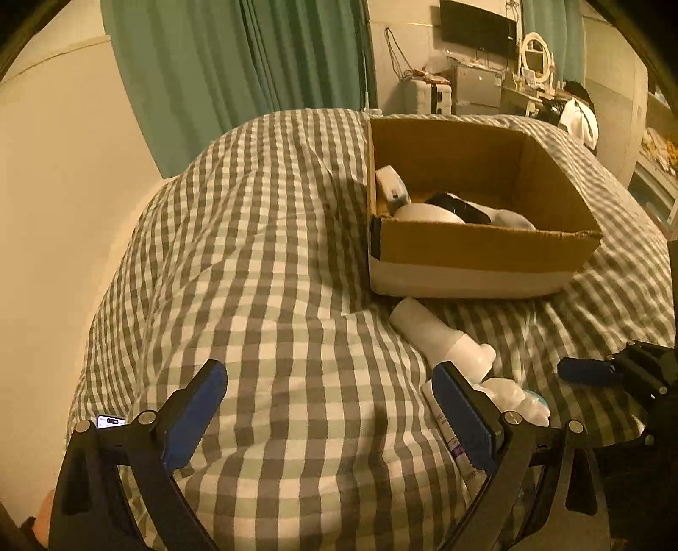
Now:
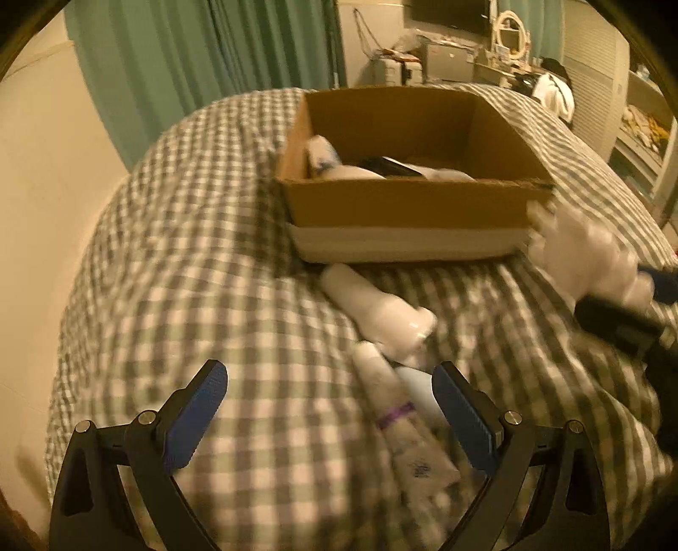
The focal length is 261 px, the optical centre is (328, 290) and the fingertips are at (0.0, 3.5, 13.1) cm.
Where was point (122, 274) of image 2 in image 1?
[181, 293]
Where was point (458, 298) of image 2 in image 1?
[512, 334]
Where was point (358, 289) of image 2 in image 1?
[430, 325]
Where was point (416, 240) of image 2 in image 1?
[484, 280]
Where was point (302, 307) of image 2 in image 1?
[382, 342]
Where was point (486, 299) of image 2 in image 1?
[534, 335]
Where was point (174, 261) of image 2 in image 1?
[247, 286]
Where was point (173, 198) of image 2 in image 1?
[234, 214]
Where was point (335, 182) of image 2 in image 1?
[421, 223]
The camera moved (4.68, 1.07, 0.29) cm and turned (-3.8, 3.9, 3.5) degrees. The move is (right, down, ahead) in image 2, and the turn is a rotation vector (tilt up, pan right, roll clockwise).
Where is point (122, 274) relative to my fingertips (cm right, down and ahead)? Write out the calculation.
Match in image 1: (181, 293)
Lens distortion: too large to triangulate
Estimated depth ≈ 15.9 cm
Right of the camera ≈ -16.4 cm
Down from the camera ≈ -1.3 cm
Offset = (right, down, depth) - fingertips = (-16.4, -1.3, 15.9) - (0.0, 3.5, 13.1) = (-16.4, -4.8, 2.8) cm
Would closing now pinch that exact spot? no
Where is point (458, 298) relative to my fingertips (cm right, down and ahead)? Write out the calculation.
Match in image 1: (512, 334)
Lens distortion: too large to triangulate
Estimated depth ≈ 21.0 cm
Right of the camera ≈ 11.4 cm
Down from the camera ≈ 0.7 cm
Offset = (right, down, depth) - fingertips = (11.4, 0.7, 21.0) - (0.0, 3.5, 13.1) = (11.4, -2.8, 7.9) cm
Would closing now pinch that exact spot? no
